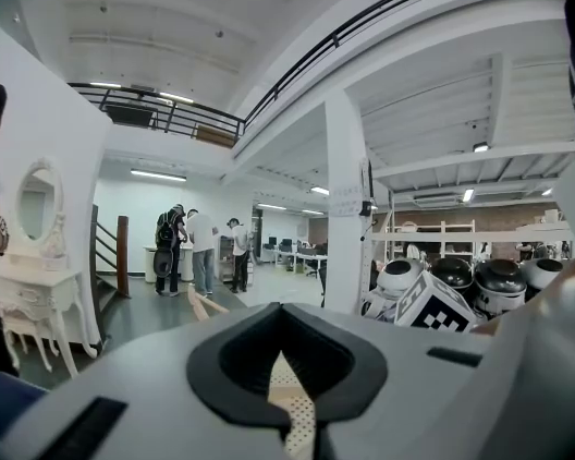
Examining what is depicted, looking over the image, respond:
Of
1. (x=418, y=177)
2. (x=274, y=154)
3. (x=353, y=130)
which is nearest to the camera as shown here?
(x=418, y=177)

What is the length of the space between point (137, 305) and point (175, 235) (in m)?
1.26

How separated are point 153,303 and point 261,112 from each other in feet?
12.92

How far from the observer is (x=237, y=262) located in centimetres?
377.1

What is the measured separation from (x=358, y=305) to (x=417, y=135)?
2517mm

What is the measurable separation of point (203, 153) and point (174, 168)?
1.21 m

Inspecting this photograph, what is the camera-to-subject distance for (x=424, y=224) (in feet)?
14.79

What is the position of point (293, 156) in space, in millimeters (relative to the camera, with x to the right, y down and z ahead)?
(119, -1389, 2932)

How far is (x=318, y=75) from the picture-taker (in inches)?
47.92

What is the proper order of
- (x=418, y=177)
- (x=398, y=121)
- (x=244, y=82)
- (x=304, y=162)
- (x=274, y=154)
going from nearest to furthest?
(x=418, y=177) → (x=398, y=121) → (x=274, y=154) → (x=304, y=162) → (x=244, y=82)

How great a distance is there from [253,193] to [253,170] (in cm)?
147.4

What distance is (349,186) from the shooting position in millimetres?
1102

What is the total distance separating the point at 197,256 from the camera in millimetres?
2548

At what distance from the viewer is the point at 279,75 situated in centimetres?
324.5

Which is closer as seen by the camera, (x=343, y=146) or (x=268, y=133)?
(x=343, y=146)

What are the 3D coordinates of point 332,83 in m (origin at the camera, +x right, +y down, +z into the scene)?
(0.429, -1.348, 1.180)

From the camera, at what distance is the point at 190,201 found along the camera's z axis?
3.69 metres

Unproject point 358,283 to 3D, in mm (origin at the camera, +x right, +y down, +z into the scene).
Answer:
(500, 379, 1078)

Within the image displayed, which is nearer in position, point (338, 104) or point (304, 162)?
point (338, 104)

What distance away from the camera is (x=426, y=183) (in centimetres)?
111.9

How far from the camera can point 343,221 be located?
3.719 feet

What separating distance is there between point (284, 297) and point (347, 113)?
3.51m

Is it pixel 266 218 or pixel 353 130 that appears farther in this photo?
pixel 266 218
